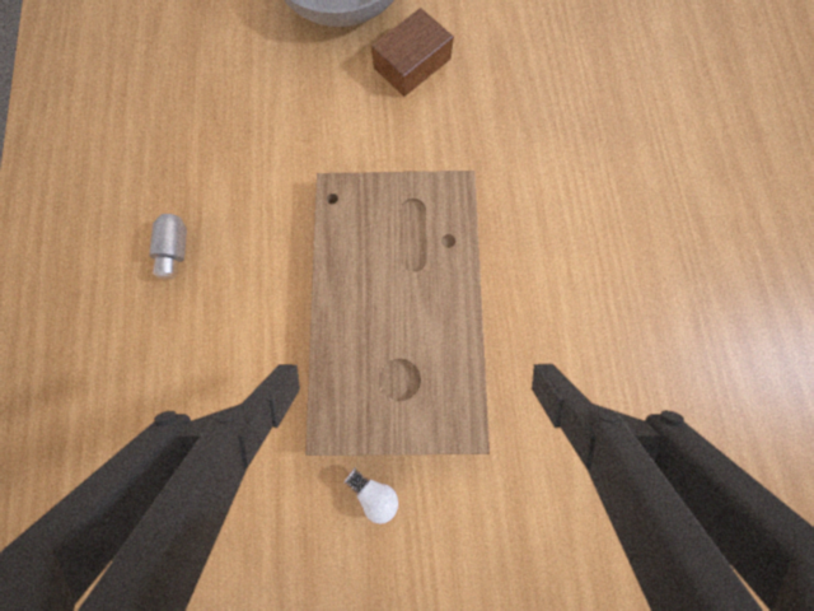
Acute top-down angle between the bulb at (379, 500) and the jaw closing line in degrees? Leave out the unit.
39
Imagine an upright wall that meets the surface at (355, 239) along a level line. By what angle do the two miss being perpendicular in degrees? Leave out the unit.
0
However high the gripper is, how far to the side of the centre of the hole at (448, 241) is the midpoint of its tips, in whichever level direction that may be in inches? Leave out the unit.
3.6
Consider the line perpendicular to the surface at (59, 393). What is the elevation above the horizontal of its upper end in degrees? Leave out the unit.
90
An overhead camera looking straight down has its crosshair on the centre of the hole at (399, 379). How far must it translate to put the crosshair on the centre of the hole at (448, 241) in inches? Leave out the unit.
3.8
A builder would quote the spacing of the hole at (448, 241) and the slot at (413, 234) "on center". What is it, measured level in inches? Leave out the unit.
0.9
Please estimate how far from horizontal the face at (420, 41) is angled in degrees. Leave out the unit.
0
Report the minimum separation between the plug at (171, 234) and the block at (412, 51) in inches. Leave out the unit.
7.3
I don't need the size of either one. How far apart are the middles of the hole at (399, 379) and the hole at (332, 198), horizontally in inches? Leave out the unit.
5.2
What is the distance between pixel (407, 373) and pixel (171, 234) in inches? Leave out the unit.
7.3
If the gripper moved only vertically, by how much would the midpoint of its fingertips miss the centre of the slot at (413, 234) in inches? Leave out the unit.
3.7
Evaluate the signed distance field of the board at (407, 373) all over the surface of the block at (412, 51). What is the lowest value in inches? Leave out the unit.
2.9
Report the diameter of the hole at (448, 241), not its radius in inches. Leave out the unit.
0.4
